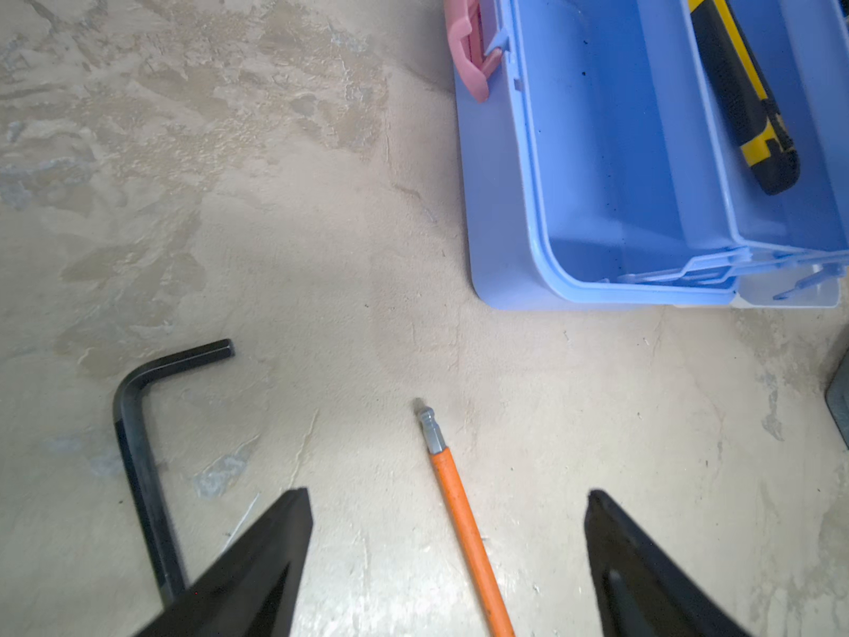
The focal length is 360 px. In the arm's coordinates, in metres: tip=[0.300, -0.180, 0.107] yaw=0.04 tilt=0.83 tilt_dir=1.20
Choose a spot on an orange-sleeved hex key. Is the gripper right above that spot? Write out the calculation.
Orange-sleeved hex key: at (462, 518)
Going straight down, the gripper lands at: (364, 468)
Gap right in the image ≈ 0.048 m
Gap up in the image ≈ -0.024 m
Image right, in the arm's axes = (cos(yaw), sin(yaw)) = (cos(0.04), sin(0.04)) = (0.999, 0.040)
Image up, in the arm's axes = (-sin(yaw), cos(yaw)) = (-0.040, 0.999)
Move = gap right · image right + gap up · image up = 0.048 · (0.999, 0.040) + (-0.024) · (-0.040, 0.999) = (0.049, -0.022) m
Target = tip + move = (0.300, -0.180) + (0.049, -0.022) = (0.349, -0.202) m
Length of the move = √(0.049² + (-0.022)²) = 0.054 m
Lined up (within 0.02 m)? 0.054 ≥ 0.02, so no
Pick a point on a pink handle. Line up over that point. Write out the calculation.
Pink handle: at (477, 78)
Going straight down, the gripper lands at: (364, 468)
Gap right in the image ≈ 0.032 m
Gap up in the image ≈ 0.175 m
Image right, in the arm's axes = (cos(yaw), sin(yaw)) = (cos(0.04), sin(0.04)) = (0.999, 0.040)
Image up, in the arm's axes = (-sin(yaw), cos(yaw)) = (-0.040, 0.999)
Move = gap right · image right + gap up · image up = 0.032 · (0.999, 0.040) + 0.175 · (-0.040, 0.999) = (0.025, 0.176) m
Target = tip + move = (0.300, -0.180) + (0.025, 0.176) = (0.325, -0.004) m
Length of the move = √(0.025² + 0.176²) = 0.178 m
Lined up already (within 0.02 m)? 0.178 ≥ 0.02, so no
